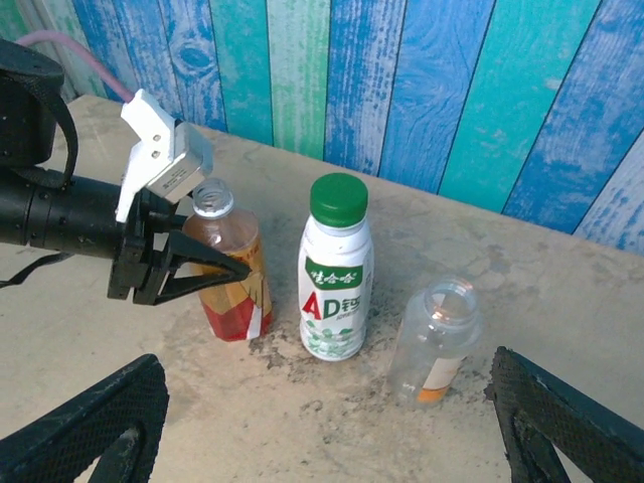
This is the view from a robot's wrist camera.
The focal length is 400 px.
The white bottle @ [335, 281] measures 6 centimeters across.
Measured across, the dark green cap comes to 4 centimeters.
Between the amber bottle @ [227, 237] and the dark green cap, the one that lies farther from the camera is the amber bottle.
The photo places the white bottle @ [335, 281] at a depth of 30 centimeters.
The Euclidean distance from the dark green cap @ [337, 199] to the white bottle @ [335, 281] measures 7 centimeters.
